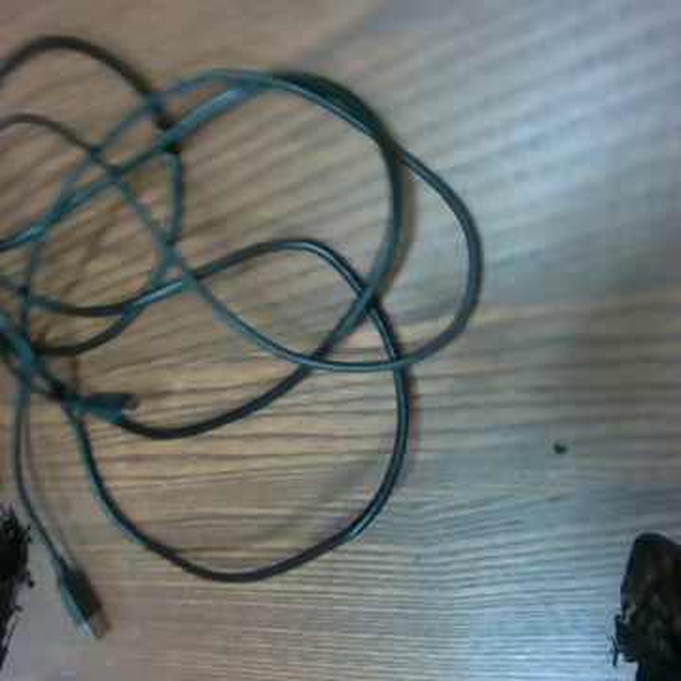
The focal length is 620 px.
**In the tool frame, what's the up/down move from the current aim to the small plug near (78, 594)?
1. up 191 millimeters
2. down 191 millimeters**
2

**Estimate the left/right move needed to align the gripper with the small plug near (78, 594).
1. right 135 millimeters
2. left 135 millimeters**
2

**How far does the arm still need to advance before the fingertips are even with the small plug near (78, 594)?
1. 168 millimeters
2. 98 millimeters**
1

